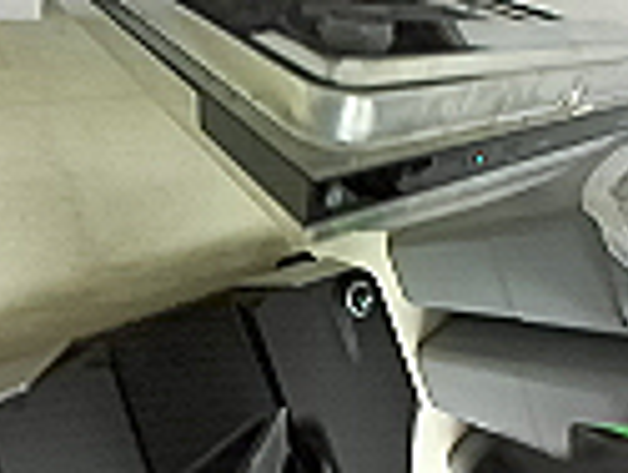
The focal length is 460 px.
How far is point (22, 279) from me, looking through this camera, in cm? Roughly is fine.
Approximately 77 cm.

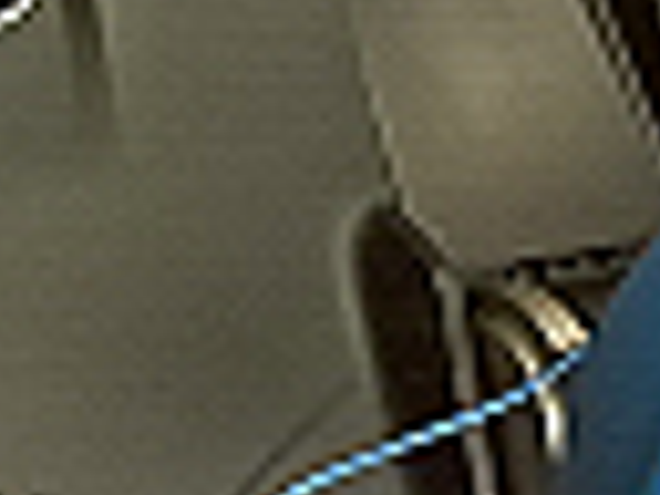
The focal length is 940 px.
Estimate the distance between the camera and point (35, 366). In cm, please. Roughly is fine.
Approximately 40 cm.

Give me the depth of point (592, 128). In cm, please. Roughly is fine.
Approximately 53 cm.

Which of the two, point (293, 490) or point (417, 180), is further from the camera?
Point (417, 180).

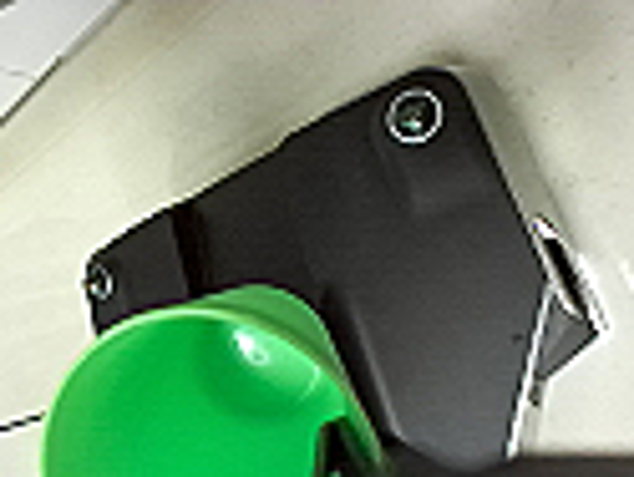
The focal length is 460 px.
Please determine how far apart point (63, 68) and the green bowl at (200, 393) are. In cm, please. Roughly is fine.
Approximately 121 cm.

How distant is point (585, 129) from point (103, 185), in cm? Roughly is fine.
Approximately 98 cm.

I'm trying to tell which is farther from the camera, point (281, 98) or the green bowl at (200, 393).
Point (281, 98).

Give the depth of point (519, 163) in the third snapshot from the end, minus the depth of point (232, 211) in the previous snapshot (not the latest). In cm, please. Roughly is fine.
-6 cm.

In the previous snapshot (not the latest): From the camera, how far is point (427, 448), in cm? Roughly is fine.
Approximately 42 cm.

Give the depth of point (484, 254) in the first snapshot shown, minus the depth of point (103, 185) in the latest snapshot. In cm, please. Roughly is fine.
-18 cm.

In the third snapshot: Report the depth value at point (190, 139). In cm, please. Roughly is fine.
Approximately 95 cm.

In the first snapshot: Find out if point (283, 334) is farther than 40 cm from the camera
Yes.

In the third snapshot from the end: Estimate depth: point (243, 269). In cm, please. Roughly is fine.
Approximately 95 cm.

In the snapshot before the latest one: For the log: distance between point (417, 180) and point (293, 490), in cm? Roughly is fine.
Approximately 17 cm.

